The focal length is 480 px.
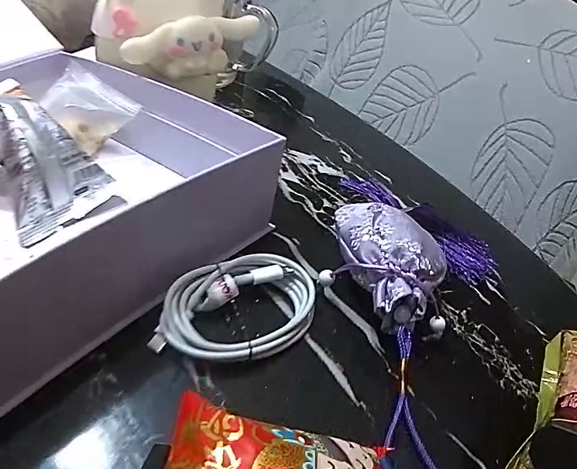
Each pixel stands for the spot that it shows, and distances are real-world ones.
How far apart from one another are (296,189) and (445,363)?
0.15m

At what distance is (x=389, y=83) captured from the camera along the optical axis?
535 millimetres

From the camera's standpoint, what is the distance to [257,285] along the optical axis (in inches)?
9.18

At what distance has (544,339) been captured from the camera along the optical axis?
247mm

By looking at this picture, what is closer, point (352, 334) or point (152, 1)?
point (352, 334)

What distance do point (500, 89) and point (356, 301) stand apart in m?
0.35

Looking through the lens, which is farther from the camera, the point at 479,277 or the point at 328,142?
the point at 328,142

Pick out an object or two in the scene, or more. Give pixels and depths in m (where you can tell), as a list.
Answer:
- small clear bag [82, 112]
- purple tassel [461, 251]: 0.289 m
- black marbled tabletop [60, 429]: 0.152 m

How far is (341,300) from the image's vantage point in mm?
237

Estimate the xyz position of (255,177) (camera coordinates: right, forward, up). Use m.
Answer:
(-0.016, 0.233, 0.028)

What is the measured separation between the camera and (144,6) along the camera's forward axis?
0.919 ft

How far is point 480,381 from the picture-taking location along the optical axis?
8.28 inches

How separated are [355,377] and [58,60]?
0.31 m

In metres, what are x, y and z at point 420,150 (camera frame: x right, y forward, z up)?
(0.144, 0.507, 0.096)

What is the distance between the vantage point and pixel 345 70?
1.861 feet

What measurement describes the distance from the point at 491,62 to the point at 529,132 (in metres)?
0.09

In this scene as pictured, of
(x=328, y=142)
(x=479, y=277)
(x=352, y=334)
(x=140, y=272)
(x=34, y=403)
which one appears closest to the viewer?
(x=34, y=403)

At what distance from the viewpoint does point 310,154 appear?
362mm
